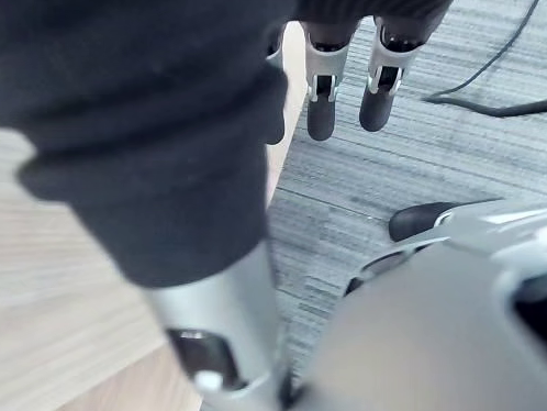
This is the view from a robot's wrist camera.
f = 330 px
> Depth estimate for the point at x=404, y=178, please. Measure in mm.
about 578 mm
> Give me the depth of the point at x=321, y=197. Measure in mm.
about 613 mm
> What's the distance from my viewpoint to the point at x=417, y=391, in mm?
about 91 mm
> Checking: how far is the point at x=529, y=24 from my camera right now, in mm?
about 536 mm
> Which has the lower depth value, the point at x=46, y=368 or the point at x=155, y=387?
the point at x=46, y=368
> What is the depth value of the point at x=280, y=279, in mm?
about 623 mm
